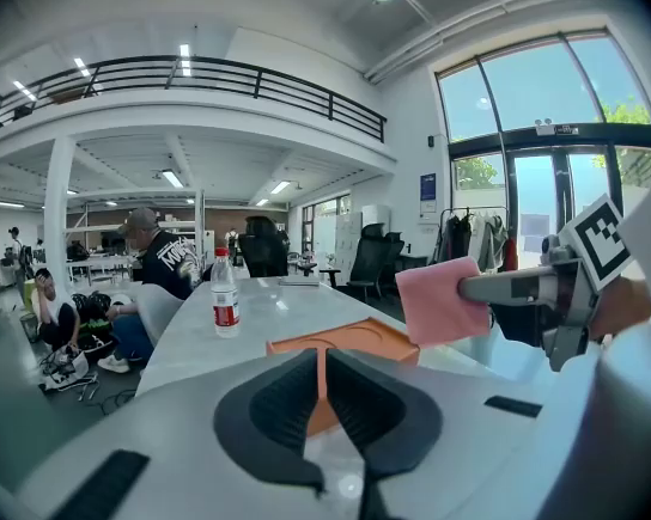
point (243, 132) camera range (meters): 1.93
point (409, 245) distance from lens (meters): 3.14
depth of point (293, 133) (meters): 2.24
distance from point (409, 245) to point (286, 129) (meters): 2.77
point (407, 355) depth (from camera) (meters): 0.27
